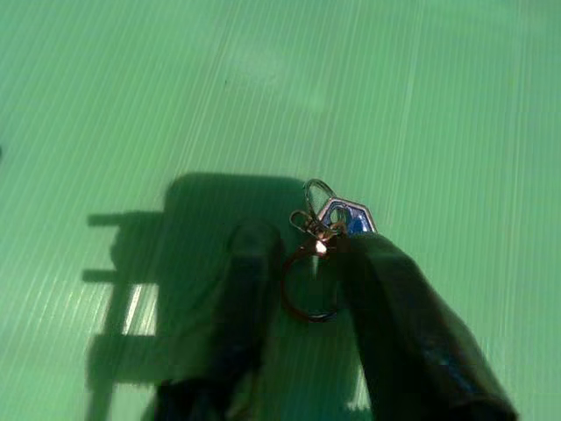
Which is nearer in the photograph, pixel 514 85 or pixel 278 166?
pixel 278 166

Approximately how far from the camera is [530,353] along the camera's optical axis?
0.392 feet

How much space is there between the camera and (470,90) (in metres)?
0.139

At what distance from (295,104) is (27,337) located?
107 mm

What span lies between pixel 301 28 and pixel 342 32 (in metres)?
0.016

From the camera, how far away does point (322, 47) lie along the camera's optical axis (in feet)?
0.435

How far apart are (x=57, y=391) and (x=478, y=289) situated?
0.132 m

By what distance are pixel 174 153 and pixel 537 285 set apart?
13.3 centimetres

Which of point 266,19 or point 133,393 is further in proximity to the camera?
point 266,19

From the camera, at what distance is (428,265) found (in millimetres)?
120

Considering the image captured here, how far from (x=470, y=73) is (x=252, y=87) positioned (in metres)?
0.087

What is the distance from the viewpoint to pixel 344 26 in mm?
136

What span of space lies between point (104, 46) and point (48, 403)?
0.363 ft

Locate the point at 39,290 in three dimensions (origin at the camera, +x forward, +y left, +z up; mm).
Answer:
(100, 69, -23)

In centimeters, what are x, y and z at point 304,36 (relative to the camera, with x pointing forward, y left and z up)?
(13.3, -0.8, 6.4)

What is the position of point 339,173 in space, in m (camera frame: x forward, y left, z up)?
(0.122, -0.019, 0.012)

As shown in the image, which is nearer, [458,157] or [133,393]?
[133,393]

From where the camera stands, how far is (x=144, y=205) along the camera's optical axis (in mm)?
110

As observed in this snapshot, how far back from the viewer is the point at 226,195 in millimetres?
116

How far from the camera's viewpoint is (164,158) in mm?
114

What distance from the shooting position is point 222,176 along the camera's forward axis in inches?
4.57
